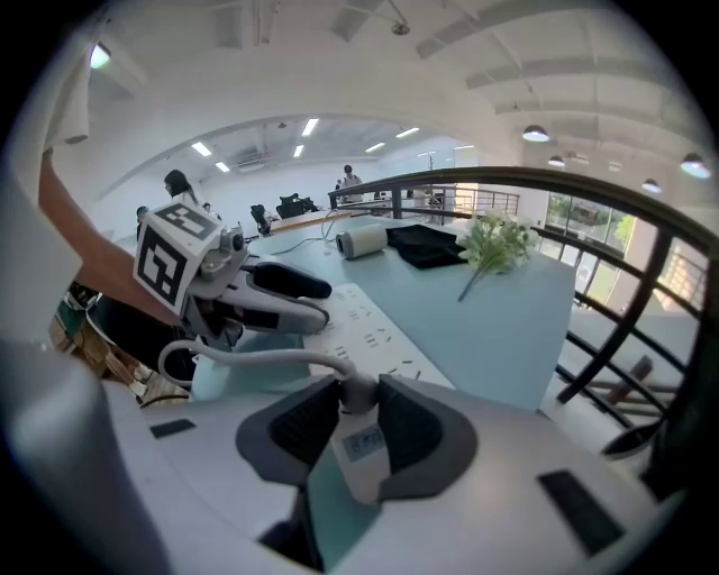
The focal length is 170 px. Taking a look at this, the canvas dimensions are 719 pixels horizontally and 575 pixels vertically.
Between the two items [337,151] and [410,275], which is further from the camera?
[337,151]

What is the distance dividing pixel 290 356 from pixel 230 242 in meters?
0.135

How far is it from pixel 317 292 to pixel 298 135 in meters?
5.985

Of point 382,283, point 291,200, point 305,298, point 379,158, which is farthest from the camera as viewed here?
point 379,158

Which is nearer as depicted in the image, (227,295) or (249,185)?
(227,295)

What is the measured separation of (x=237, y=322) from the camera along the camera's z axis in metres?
0.145

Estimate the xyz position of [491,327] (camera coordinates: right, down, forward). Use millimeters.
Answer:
(162, 48, 179)

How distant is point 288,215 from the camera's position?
2823 mm

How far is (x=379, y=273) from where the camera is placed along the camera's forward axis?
33.1 centimetres

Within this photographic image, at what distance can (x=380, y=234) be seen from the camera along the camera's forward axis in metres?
0.408

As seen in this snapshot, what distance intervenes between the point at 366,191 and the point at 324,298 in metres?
1.657

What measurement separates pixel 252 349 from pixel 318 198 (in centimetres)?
609.9

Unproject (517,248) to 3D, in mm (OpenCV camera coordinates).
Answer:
(344, -89, 292)

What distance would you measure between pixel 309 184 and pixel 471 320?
6323 millimetres

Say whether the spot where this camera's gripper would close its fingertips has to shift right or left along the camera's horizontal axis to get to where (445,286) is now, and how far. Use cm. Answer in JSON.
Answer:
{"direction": "right", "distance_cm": 14.7}

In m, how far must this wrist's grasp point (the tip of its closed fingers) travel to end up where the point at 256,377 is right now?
0.121

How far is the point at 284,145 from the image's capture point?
4179 mm

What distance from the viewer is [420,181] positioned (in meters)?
0.895

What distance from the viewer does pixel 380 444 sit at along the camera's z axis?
88mm

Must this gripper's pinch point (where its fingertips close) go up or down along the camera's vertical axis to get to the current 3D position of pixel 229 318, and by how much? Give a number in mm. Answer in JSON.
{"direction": "up", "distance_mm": 25}

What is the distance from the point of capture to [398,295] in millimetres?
260

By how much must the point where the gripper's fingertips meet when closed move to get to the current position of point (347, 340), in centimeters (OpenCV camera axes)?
(-0.6, -0.5, 4.7)

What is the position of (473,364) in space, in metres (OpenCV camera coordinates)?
(0.112, 0.075, 0.144)

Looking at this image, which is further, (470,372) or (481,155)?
(481,155)

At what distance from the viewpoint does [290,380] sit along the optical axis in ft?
0.489

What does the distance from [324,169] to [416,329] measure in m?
6.612

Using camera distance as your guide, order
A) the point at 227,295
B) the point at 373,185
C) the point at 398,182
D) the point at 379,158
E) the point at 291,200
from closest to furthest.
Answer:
the point at 227,295
the point at 398,182
the point at 373,185
the point at 291,200
the point at 379,158
